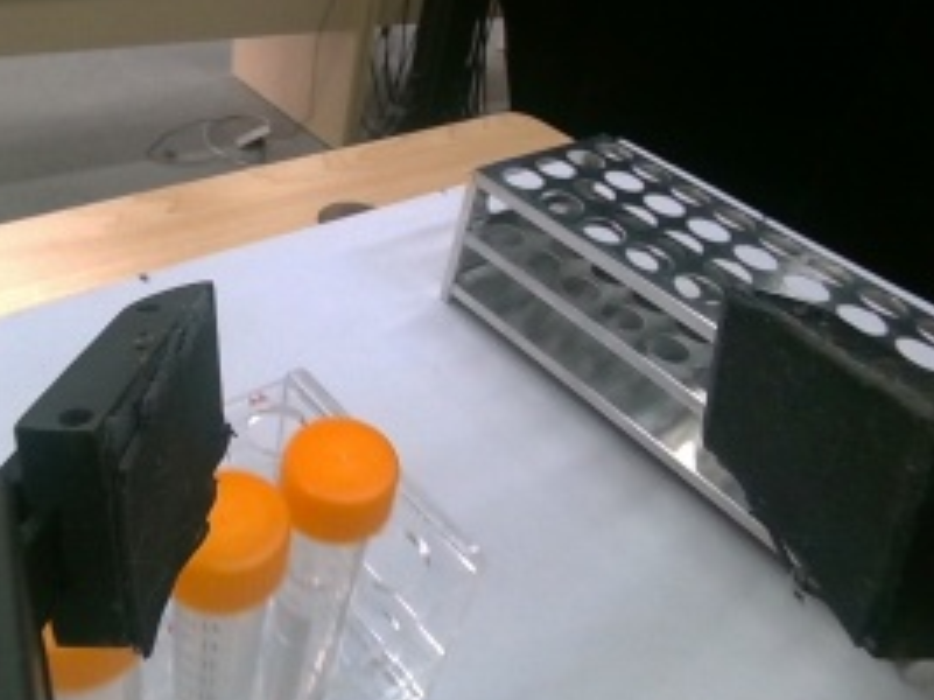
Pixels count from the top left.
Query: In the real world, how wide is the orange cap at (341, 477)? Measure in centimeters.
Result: 2.0 cm
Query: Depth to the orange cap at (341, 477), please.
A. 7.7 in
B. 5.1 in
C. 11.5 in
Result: B.
